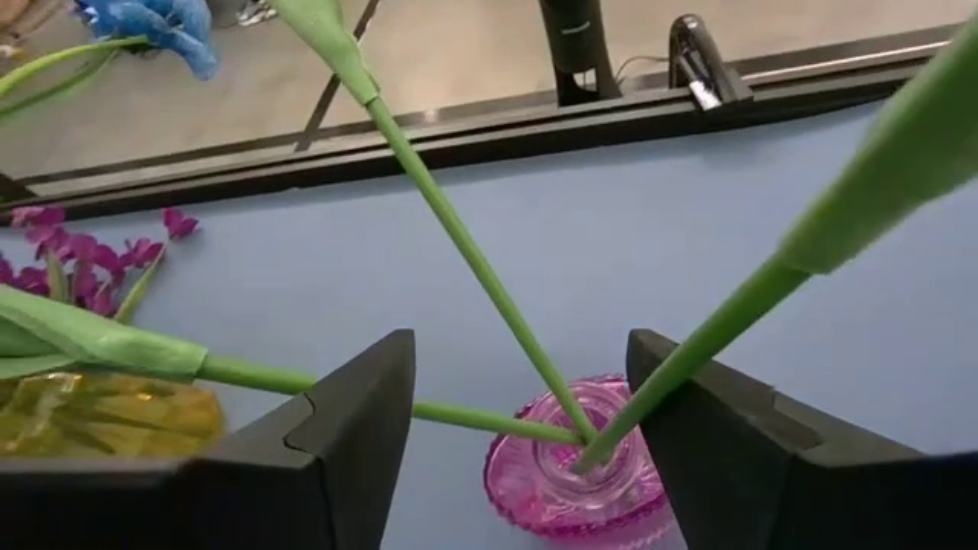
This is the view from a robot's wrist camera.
Could you say whether the yellow vase located at (x=72, y=414) or the pink vase located at (x=599, y=511) is closer to the end effector tips? Return JSON. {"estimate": "pink vase"}
Seen from my wrist camera, is the stem located at (x=775, y=280) above or below my line, and how far, in centimeters? Return JSON. Count up as positive. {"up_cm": 3}
Tell me the distance between the camera and the stem located at (x=775, y=280). Report lengths in centimeters. Return JSON. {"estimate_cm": 6}
which way to nudge the arm for the stem located at (x=775, y=280), left or right
Return JSON. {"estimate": "right"}
